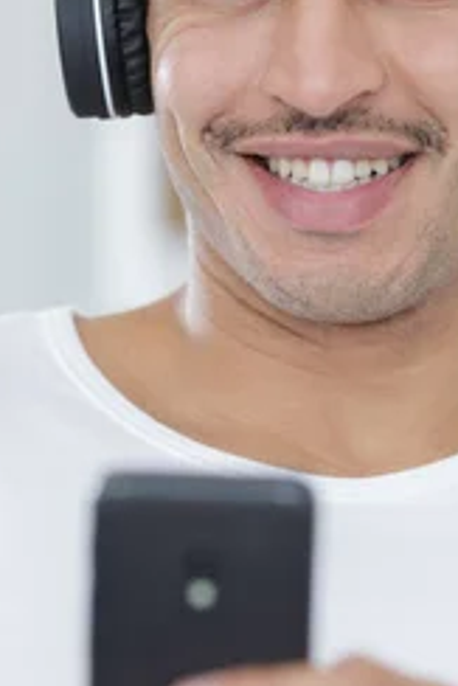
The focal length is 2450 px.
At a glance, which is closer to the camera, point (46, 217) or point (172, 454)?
point (172, 454)

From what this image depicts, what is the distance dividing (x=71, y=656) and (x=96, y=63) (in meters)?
0.30

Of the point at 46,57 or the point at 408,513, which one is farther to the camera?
the point at 46,57

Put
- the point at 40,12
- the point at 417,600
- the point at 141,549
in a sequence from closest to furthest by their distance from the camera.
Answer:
the point at 141,549, the point at 417,600, the point at 40,12

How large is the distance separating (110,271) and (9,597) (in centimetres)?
133

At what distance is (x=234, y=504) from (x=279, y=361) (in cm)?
49

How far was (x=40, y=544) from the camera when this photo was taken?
3.66 feet

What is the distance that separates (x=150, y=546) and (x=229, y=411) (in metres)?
0.48

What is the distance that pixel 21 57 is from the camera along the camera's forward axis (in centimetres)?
243

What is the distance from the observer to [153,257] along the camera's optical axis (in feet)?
7.85

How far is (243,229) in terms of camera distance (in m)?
1.18

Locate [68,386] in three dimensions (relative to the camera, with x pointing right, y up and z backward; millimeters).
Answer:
(-77, -21, -1175)

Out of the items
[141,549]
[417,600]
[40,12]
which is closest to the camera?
[141,549]

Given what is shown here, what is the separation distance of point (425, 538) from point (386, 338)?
15cm

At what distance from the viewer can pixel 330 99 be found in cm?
113

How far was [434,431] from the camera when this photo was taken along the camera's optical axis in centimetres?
123

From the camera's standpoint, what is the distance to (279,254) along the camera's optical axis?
1170 millimetres

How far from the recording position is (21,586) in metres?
1.10

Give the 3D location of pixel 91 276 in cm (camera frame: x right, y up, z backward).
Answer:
(-14, 7, -249)

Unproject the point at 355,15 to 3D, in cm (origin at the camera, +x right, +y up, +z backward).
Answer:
(6, 15, -114)

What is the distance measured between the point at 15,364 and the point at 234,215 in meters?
0.13

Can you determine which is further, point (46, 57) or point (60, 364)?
point (46, 57)

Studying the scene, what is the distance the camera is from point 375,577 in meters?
1.11
